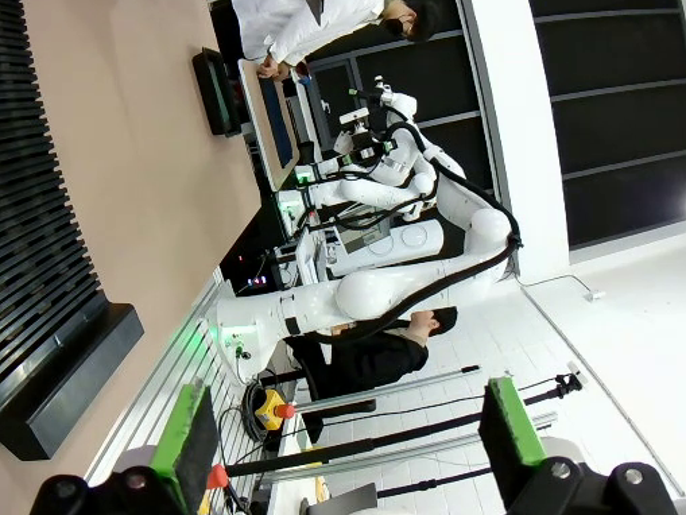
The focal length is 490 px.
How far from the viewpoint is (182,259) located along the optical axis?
0.646 metres

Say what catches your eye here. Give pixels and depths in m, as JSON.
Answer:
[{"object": "rack", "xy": [3, 193], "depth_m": 0.279}, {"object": "tray", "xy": [214, 91], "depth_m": 0.887}]

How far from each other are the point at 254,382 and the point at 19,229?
98.9cm

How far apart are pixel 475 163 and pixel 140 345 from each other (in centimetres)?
507.8

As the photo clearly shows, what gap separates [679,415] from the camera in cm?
270.6

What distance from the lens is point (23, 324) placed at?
275 mm

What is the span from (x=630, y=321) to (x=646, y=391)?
1044mm

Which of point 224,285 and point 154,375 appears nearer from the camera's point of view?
point 154,375

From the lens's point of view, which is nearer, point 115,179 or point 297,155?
point 115,179

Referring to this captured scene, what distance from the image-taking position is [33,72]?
33.0 cm

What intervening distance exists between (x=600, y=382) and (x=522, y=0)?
365.3cm

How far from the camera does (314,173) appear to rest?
305.3 cm

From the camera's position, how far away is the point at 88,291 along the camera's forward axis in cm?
36.1

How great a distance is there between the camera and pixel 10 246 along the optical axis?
277 millimetres

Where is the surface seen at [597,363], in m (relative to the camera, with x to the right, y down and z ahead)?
(2.101, 0.879, 3.601)

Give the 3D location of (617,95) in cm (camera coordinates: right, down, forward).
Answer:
(309.5, -183.2, 469.8)

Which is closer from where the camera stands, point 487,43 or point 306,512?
point 306,512

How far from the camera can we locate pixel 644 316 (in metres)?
3.921
